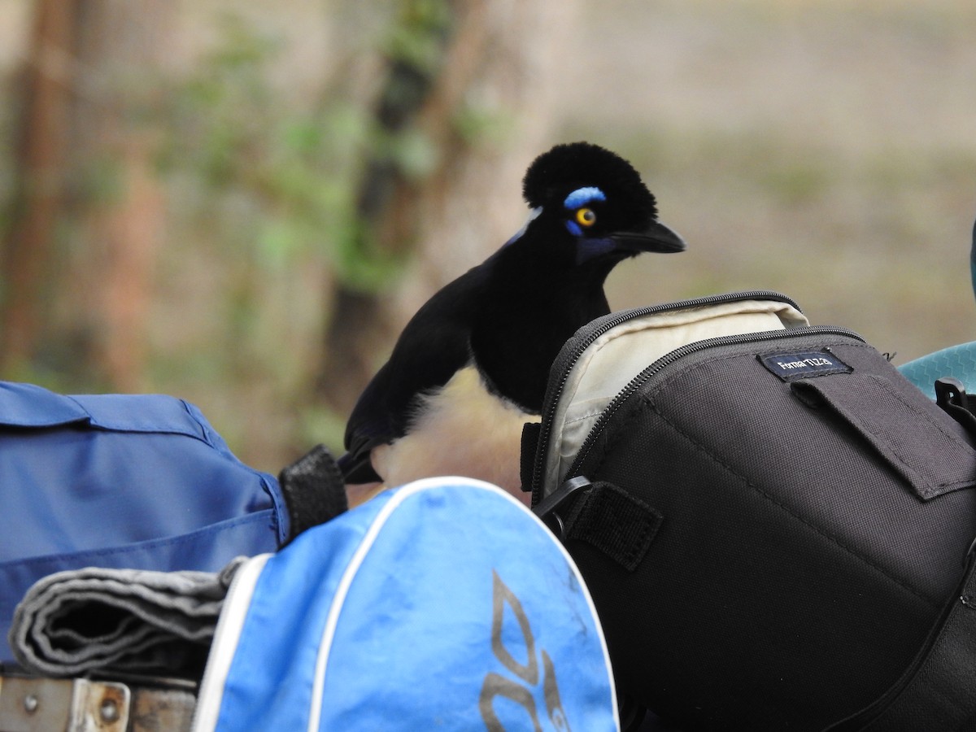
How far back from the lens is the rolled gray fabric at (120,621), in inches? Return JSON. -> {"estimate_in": 27.7}
